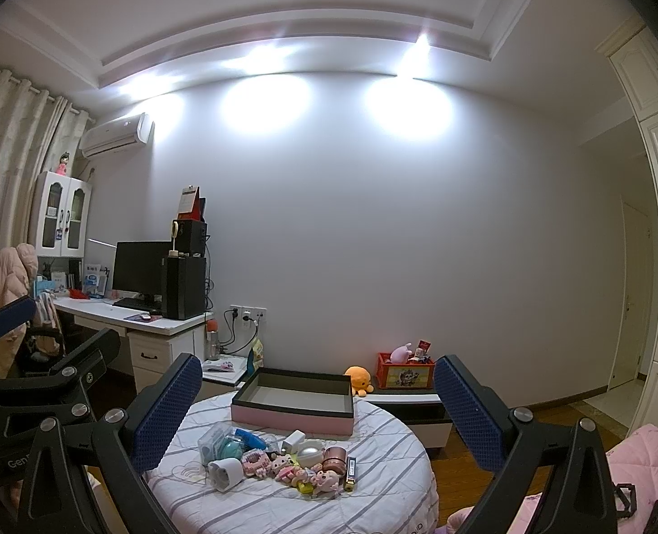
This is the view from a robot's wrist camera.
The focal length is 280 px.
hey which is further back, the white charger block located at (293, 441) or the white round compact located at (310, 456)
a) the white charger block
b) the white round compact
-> a)
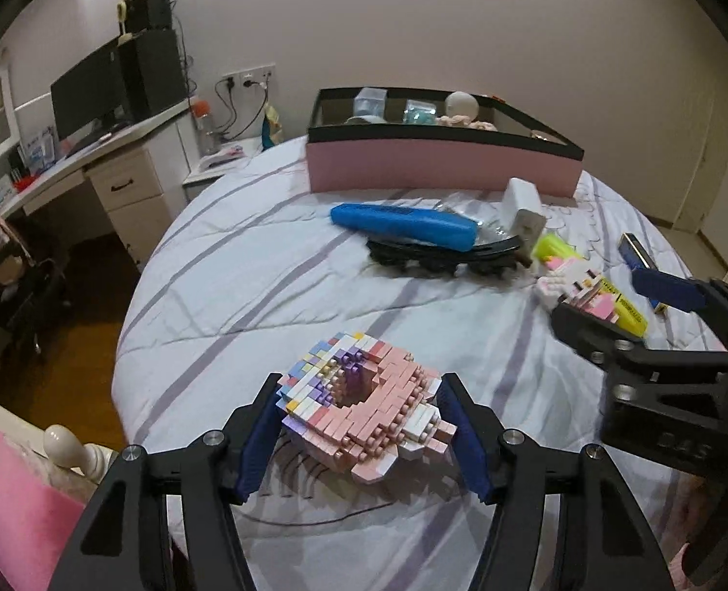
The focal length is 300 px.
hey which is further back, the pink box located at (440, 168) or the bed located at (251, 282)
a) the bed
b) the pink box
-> b)
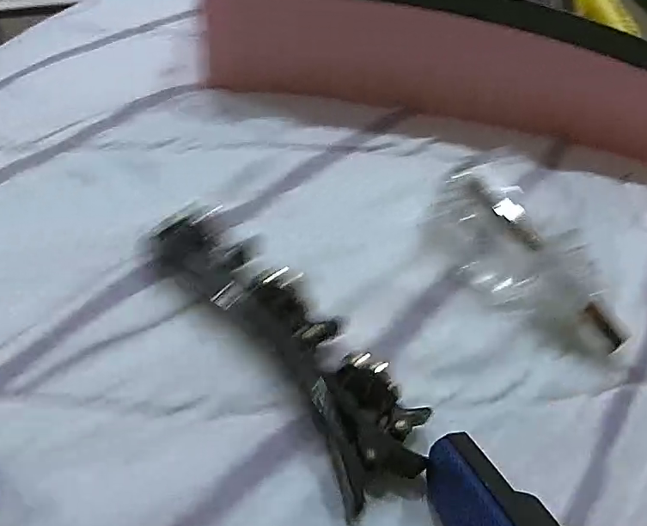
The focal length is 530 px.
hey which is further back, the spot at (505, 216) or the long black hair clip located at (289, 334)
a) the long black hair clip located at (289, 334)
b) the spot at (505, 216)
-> b)
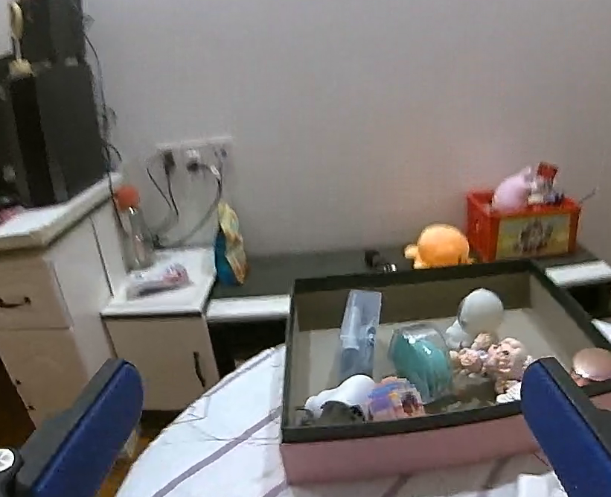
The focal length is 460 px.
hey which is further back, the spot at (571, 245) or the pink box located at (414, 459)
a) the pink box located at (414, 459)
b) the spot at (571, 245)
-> b)
